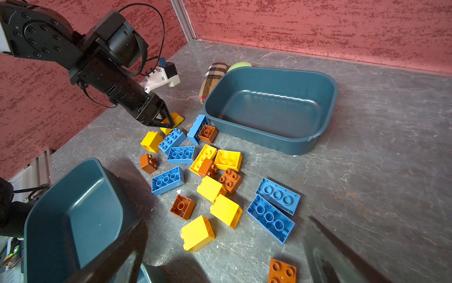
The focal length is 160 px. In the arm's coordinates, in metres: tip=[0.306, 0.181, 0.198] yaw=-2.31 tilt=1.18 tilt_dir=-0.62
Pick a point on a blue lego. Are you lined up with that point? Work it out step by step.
Blue lego: at (270, 218)
Where the gripper would land if lowered straight down: (257, 257)
Error right in the image ≈ 0.027 m
Error up in the image ≈ 0.043 m
Image right, in the arm's axes = (cos(yaw), sin(yaw)) = (cos(-2.31), sin(-2.31)) = (-0.674, -0.739)
Image up, in the arm's axes = (-sin(yaw), cos(yaw)) = (0.739, -0.674)
Move = error right * image right + error up * image up = 0.027 * (-0.674, -0.739) + 0.043 * (0.739, -0.674) = (0.014, -0.049) m
Goal = tip + move = (0.306, 0.181) + (0.014, -0.049) = (0.320, 0.132) m
Length of the move = sqrt(0.014^2 + (-0.049)^2) = 0.051 m
Lined up (within 0.02 m)? 0.051 >= 0.02, so no
